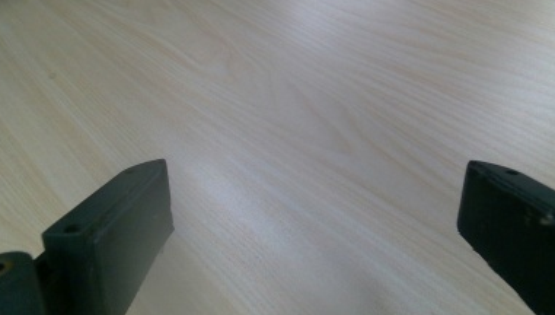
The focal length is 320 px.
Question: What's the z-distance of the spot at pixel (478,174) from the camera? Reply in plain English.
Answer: 8.4 centimetres from the camera.

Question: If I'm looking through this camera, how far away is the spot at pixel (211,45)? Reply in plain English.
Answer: Roughly 24.6 centimetres from the viewpoint.

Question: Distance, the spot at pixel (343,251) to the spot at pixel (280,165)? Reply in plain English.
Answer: About 5.9 centimetres, straight-line.

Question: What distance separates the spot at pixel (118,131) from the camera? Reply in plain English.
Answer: Its depth is about 20.4 centimetres.

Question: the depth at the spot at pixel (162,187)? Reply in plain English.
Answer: 8.9 centimetres or so.

